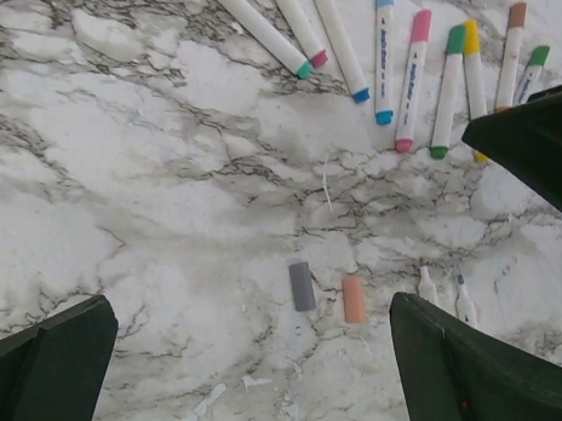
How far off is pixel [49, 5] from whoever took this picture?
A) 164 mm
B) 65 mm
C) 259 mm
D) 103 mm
C) 259 mm
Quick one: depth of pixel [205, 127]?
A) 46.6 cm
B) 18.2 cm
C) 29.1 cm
C) 29.1 cm
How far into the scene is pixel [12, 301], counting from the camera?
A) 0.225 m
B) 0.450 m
A) 0.225 m
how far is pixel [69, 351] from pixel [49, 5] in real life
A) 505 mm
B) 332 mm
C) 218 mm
C) 218 mm
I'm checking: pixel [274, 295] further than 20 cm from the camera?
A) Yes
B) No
A) Yes
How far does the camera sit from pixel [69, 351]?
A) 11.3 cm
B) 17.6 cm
A) 11.3 cm
